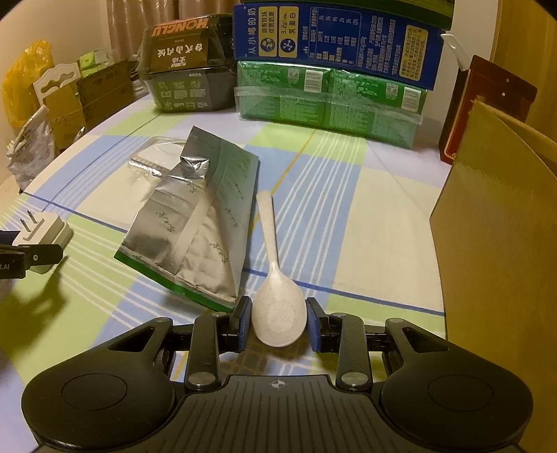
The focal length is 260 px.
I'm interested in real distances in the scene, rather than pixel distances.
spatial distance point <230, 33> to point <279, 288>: 37.7 cm.
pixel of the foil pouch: <195, 223>
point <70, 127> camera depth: 73.7 cm.
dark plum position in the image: No dark plum in view.
